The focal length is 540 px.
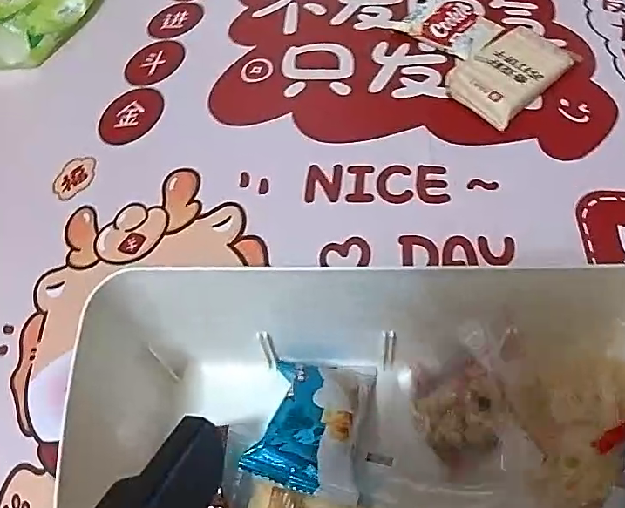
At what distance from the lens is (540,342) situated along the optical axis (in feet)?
0.782

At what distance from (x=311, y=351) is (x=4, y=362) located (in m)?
0.204

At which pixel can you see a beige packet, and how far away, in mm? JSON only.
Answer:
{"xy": [511, 72], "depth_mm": 379}

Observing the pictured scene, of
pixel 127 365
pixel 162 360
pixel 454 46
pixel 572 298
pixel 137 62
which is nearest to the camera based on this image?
pixel 572 298

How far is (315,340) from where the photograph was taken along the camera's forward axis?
9.83 inches

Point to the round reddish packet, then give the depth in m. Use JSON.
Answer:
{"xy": [454, 412], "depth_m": 0.242}

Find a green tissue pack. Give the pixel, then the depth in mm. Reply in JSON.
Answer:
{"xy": [31, 11], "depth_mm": 456}

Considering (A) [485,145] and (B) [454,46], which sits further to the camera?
(B) [454,46]

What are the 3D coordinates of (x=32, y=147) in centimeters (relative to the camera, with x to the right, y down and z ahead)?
(-23.7, -8.8, 39.8)

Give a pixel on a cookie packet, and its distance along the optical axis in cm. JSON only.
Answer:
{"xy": [445, 20], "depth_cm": 41.8}

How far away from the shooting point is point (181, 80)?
0.420 m

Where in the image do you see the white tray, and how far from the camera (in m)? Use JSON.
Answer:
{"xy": [424, 283], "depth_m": 0.211}

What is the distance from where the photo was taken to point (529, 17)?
446mm

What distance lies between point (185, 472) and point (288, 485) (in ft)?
0.414

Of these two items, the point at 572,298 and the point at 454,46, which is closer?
the point at 572,298

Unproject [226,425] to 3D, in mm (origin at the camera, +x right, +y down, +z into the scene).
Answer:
(-46, 86, 262)

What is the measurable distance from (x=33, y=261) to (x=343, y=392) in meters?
0.236

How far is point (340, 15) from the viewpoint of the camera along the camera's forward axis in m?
0.456

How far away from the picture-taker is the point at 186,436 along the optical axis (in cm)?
10.5

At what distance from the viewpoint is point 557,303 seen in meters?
0.216

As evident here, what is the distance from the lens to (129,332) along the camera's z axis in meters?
0.233

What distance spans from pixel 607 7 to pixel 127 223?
0.502m
